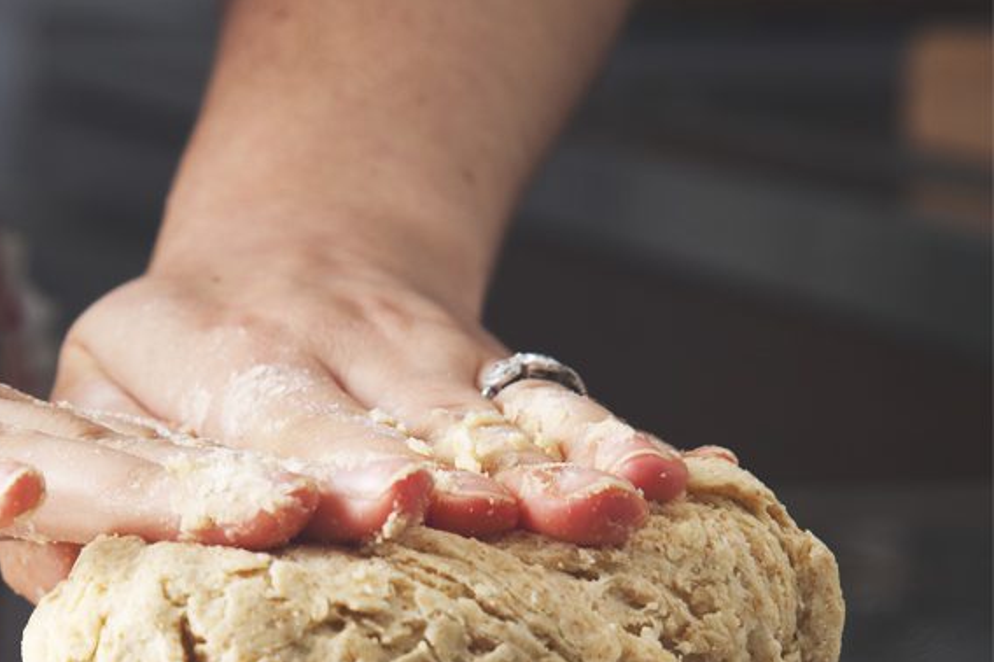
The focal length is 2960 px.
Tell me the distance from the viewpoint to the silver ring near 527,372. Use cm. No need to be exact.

Around 66 cm.

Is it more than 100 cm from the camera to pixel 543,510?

No.

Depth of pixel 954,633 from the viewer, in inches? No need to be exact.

It's 28 in away.

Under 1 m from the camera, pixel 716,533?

Yes.

